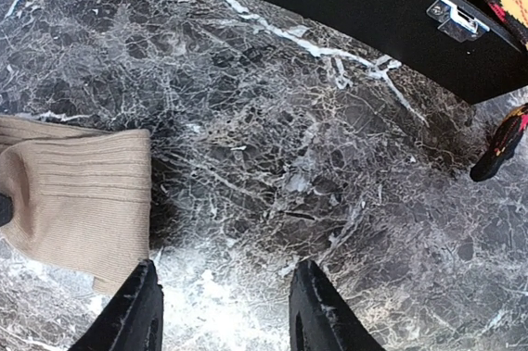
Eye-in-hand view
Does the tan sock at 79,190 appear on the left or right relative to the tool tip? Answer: left
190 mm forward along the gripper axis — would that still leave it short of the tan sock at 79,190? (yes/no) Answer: No.
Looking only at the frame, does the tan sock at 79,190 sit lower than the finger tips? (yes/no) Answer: No.
